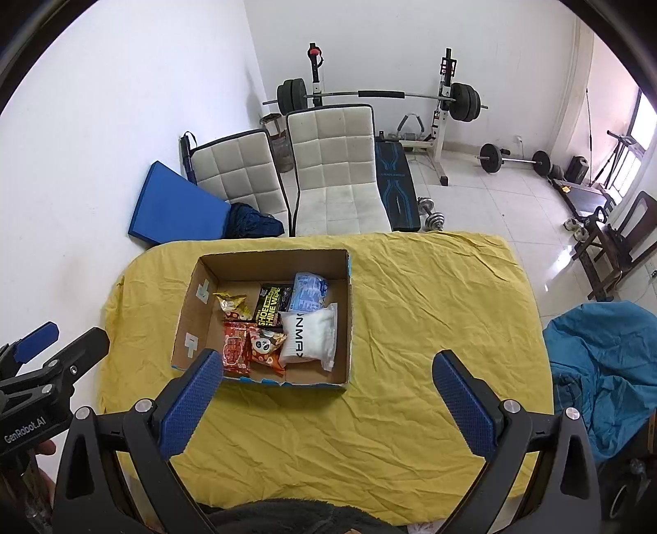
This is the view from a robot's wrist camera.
Between the white pack at pixel (310, 337) and the panda snack bag at pixel (266, 349), what's the distance? Report lengths in centimeters.
Answer:
8.6 cm
How far is the yellow-covered table at pixel (431, 312) from me, looking through this camera? Report lengths in centimeters.
Answer:
51.0 cm
does the camera sit more than 30 cm from the white pack at pixel (310, 337)
Answer:
yep
I want to know how far the blue-white pack at pixel (308, 293) is from the camera. Report lengths in centimeters.
Answer:
51.0 cm
At what distance from the camera does the open cardboard box at pixel (193, 304) appear? Report lengths in centimeters.
Answer:
49.0 cm
Let me check the distance from the surface at (429, 270) to the blue-white pack at pixel (308, 293). Report lengths in centimeters.
Answer:
29.0 cm
What is the distance between the camera and the gold snack bag at pixel (233, 306)? Report lengths in centimeters.
Answer:
49.7 cm
the camera and the surface at (250, 115) less than 350 cm apart?
Answer:
yep
